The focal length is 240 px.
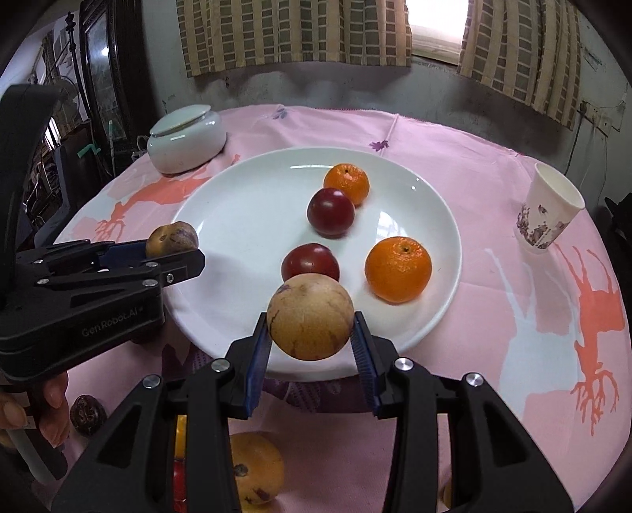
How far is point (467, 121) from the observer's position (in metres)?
0.65

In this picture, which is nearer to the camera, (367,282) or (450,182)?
(367,282)

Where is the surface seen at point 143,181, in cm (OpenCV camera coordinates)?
(-29.1, -13.0, 32.7)

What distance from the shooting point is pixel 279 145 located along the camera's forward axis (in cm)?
32.6

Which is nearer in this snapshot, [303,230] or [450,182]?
[303,230]

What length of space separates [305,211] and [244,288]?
0.10 metres

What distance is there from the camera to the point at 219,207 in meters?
0.24

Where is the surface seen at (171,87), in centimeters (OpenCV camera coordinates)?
(-75.5, -91.2, 89.0)

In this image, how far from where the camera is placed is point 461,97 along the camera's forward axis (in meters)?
0.59

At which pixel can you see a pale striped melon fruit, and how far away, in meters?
(311, 316), 0.096 meters

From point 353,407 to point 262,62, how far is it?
1.05m

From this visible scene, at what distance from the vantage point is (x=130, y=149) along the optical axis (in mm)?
989

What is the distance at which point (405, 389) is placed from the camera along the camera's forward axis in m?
0.06

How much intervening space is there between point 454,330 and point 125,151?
5.337ft

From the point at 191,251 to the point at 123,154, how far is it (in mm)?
1499

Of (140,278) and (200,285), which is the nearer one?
(140,278)

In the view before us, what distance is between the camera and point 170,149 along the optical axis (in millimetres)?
289

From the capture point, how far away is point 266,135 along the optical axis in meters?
0.36
